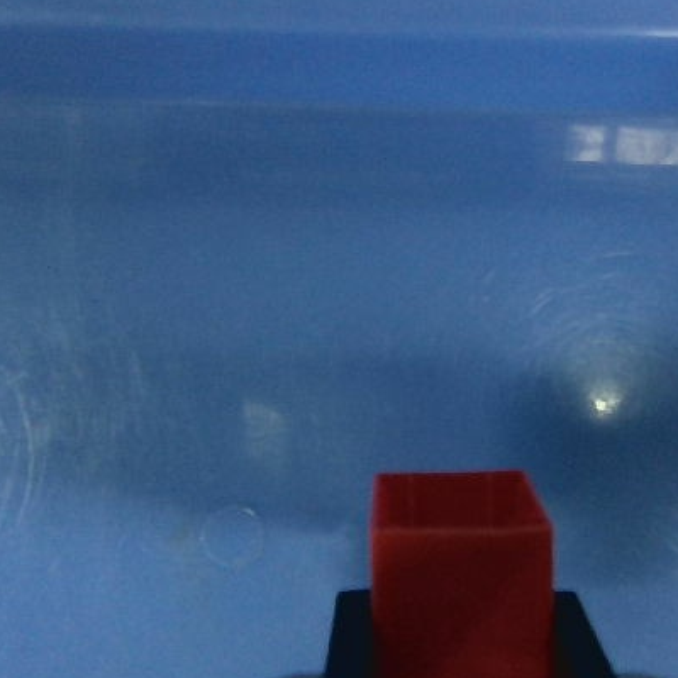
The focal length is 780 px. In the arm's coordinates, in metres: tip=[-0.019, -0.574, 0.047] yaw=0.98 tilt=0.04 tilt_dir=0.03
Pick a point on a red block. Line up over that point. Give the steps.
Red block: pixel (460, 594)
Going straight down, the gripper lands at: (465, 631)
Offset right in the image: about -0.003 m
Offset up in the image: about 0.015 m
Image right, in the arm's axes = (cos(yaw), sin(yaw)) = (cos(0.98), sin(0.98)) = (0.557, 0.830)
Image up, in the arm's axes = (-sin(yaw), cos(yaw)) = (-0.830, 0.557)
Move = offset right * image right + offset up * image up = -0.003 * (0.557, 0.830) + 0.015 * (-0.830, 0.557) = (-0.014, 0.006) m
New position = tip + move = (-0.019, -0.574) + (-0.014, 0.006) = (-0.033, -0.568) m
Length of the move = sqrt((-0.014)^2 + 0.006^2) = 0.015 m
Lined up already (within 0.02 m)? 0.015 < 0.02, so yes
